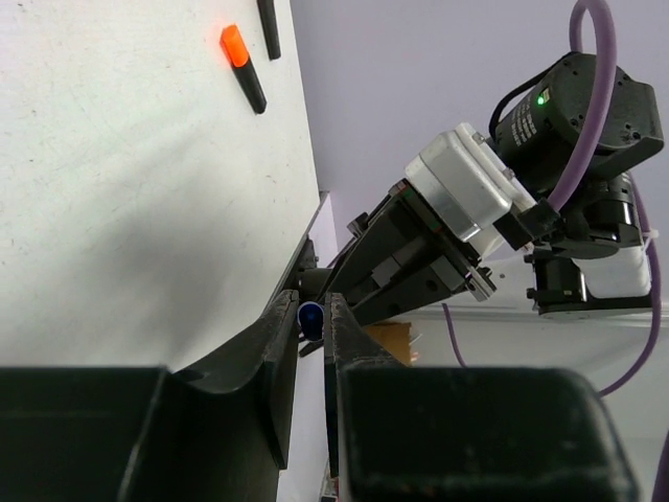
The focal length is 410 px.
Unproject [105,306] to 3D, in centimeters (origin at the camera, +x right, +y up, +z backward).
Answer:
(-14.6, -3.4, -26.8)

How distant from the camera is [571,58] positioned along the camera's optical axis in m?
0.206

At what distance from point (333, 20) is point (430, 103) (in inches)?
8.63

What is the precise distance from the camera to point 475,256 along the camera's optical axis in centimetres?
21.7

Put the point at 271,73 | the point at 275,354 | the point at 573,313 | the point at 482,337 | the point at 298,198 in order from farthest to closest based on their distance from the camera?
the point at 482,337 > the point at 298,198 > the point at 271,73 > the point at 573,313 > the point at 275,354

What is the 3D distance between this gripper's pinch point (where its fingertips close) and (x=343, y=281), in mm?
101

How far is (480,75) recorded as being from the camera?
0.698 metres

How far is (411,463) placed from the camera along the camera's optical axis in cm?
3.0

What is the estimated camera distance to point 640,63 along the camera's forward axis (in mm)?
632

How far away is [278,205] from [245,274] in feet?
0.483

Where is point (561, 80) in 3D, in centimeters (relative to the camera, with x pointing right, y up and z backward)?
(11.6, 8.6, -20.1)

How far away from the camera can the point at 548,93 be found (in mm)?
202

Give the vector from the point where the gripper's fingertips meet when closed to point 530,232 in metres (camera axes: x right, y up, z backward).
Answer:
(0.089, 0.026, -0.017)

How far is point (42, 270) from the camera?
0.734ft

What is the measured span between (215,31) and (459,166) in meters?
0.357

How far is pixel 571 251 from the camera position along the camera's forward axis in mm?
287

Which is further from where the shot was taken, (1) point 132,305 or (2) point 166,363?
(2) point 166,363

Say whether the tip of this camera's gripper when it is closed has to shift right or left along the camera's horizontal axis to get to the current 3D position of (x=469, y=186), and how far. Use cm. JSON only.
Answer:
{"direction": "right", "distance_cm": 6.2}

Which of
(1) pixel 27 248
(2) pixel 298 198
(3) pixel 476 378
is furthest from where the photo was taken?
(2) pixel 298 198

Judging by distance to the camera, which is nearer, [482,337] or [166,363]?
[166,363]

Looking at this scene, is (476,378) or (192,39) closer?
(476,378)

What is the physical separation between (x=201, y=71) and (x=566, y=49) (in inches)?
23.36

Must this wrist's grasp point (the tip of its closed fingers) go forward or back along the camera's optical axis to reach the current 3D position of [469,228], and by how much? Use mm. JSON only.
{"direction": "forward", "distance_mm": 21}

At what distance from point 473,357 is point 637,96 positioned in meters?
0.946

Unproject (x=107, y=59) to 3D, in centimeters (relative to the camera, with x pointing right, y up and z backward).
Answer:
(-14.6, 13.1, -27.1)

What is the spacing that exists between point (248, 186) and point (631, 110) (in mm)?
375

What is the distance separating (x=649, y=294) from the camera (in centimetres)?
43.3
